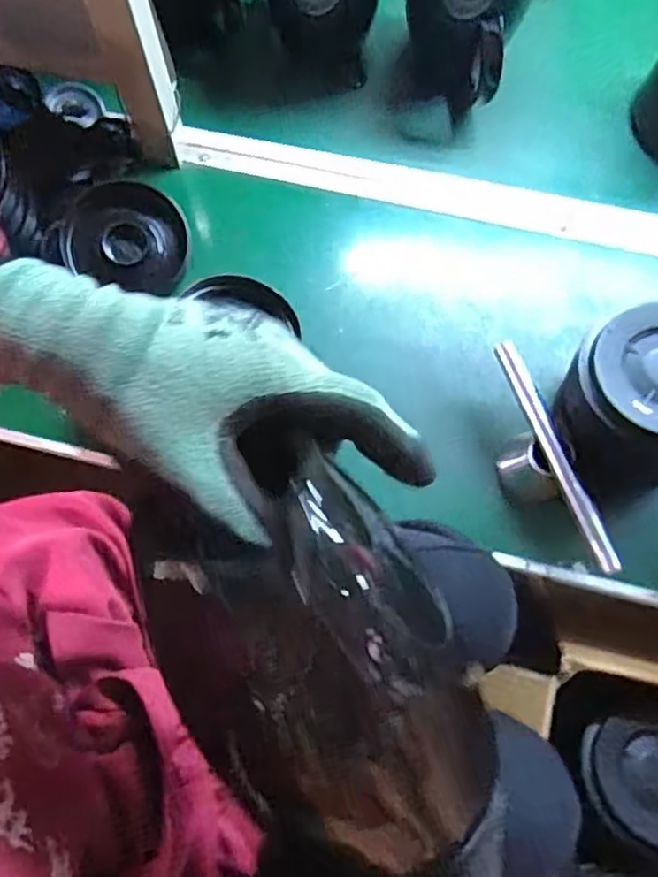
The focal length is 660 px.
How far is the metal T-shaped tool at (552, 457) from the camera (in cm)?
56.4
